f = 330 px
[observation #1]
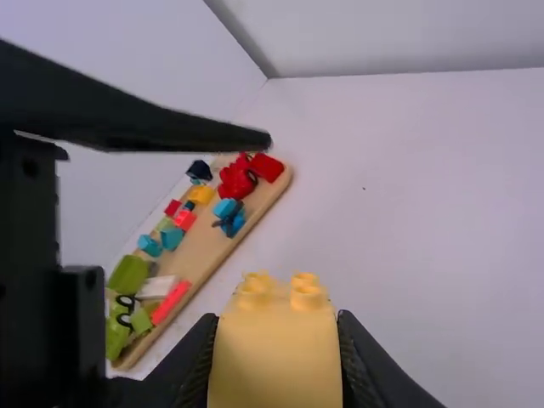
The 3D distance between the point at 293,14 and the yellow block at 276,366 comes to sixty-one centimetres.
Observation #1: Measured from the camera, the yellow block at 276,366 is eight centimetres away.
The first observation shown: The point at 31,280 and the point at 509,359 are twenty-five centimetres apart.
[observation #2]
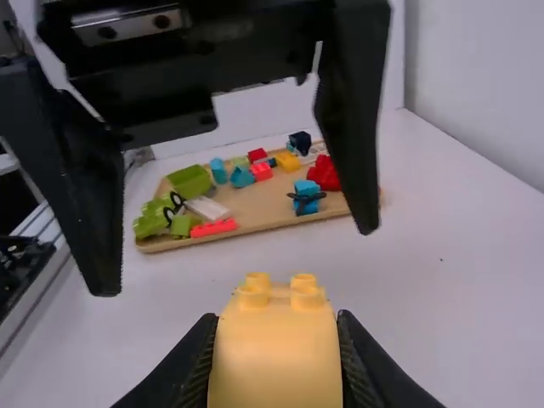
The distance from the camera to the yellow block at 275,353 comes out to eight centimetres.
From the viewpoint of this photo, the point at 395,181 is fifty-three centimetres away.
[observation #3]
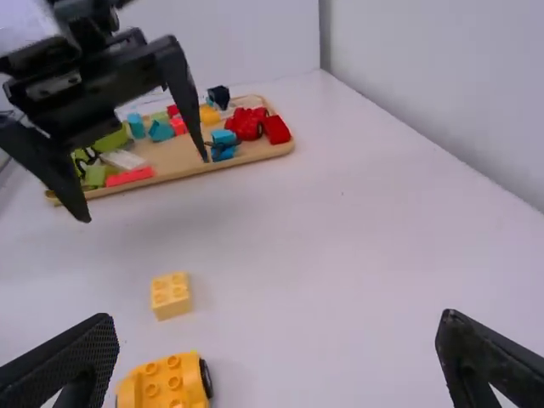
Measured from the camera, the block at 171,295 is thirty centimetres away.
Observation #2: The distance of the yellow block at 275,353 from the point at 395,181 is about fifty centimetres.
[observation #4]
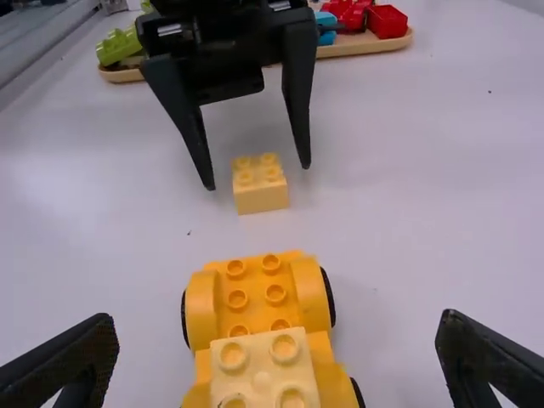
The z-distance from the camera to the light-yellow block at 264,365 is ten centimetres.
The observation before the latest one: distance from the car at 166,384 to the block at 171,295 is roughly eight centimetres
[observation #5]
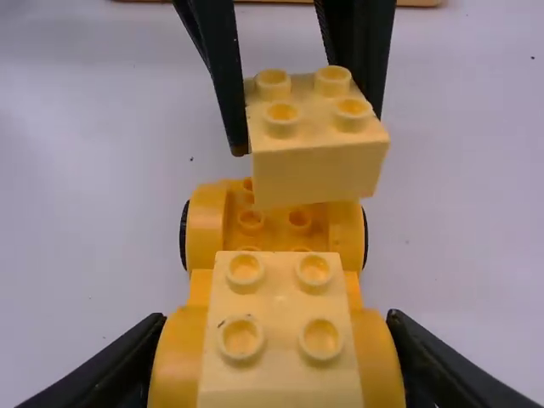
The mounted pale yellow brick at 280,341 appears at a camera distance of seven centimetres.
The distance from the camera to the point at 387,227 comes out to fourteen centimetres.
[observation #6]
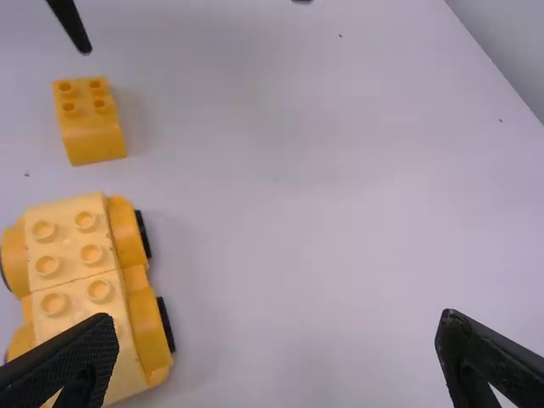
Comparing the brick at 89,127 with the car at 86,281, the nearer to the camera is the car.
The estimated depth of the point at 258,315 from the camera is eighteen centimetres.
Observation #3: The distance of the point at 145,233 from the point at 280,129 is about twenty-six centimetres.
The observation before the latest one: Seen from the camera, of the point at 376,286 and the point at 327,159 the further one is the point at 376,286.
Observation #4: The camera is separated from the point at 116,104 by thirty-four centimetres.
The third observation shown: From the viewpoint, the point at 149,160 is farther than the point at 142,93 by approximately twenty-seven centimetres.
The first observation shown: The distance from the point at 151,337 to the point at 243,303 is forty-one centimetres.
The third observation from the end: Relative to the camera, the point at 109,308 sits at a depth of seventeen centimetres.
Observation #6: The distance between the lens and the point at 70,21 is eleven centimetres.
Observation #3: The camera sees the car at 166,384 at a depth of twenty-three centimetres.
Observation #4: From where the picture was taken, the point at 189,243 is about nineteen centimetres away.
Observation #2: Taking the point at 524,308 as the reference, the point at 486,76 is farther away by twenty-three centimetres.
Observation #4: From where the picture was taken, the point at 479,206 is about twenty centimetres away.
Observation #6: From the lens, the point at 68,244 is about fourteen centimetres away.
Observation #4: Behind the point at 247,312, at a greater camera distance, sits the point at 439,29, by thirty centimetres.
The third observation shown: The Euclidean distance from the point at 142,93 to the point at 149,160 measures twenty-nine centimetres.
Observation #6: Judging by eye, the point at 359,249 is twenty-one centimetres from the camera.
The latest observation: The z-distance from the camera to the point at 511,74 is thirty-seven centimetres.
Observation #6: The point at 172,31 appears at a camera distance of twenty-seven centimetres.
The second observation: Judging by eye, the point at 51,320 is forty centimetres from the camera.
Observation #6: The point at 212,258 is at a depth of nineteen centimetres.
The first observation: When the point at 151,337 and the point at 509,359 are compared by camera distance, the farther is the point at 151,337.
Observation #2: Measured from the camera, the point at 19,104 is ten centimetres away.
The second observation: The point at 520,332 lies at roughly twenty-eight centimetres from the camera.
